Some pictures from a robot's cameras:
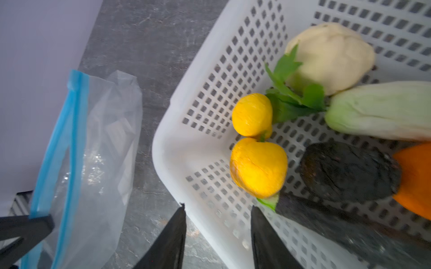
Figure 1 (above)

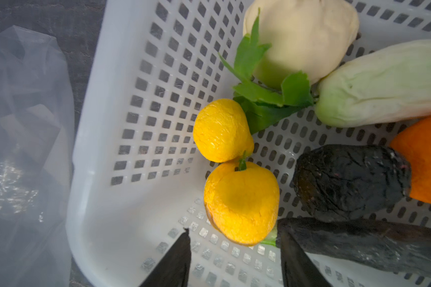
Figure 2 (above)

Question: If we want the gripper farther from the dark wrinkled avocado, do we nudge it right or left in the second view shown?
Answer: left

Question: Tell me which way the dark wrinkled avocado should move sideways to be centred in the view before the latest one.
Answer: left

